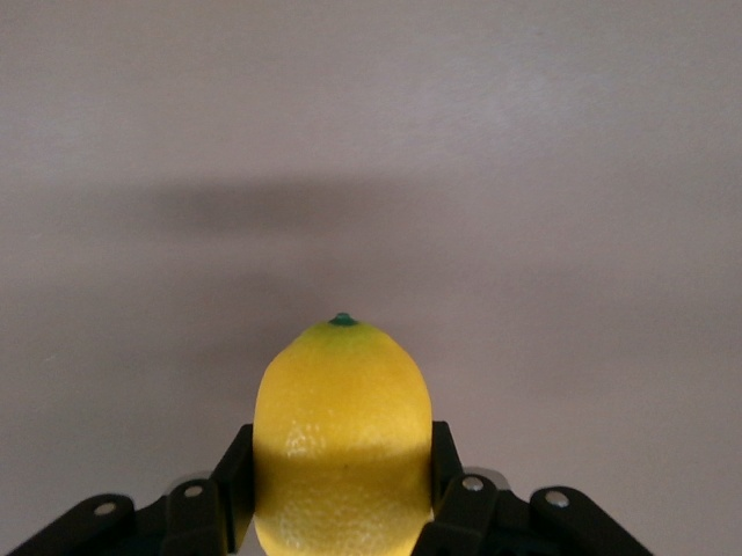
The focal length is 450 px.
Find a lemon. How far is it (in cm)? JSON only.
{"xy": [343, 422], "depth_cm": 12.4}
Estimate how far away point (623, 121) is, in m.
0.247
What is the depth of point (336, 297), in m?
0.277
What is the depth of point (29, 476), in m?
0.318
